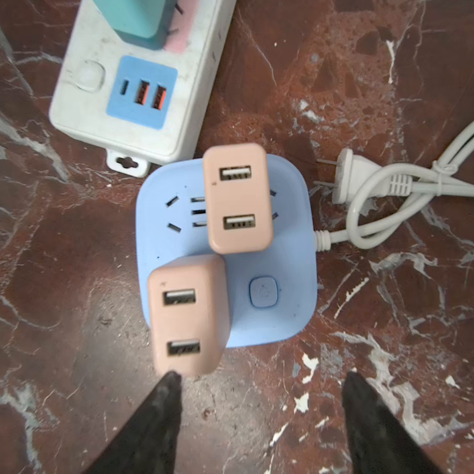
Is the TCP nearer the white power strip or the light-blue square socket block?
The light-blue square socket block.
